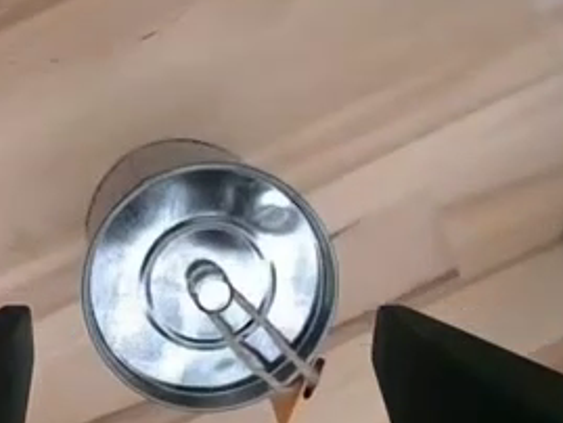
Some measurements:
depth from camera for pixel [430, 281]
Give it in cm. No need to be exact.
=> About 31cm from the camera.
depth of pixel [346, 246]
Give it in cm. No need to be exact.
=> I'd estimate 30cm.
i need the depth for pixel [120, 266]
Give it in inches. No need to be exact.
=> It's about 7in away.
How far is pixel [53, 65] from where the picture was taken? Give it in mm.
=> It's roughly 256mm from the lens.
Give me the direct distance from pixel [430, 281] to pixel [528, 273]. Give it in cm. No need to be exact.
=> Just about 5cm.
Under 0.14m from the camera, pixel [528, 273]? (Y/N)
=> N.
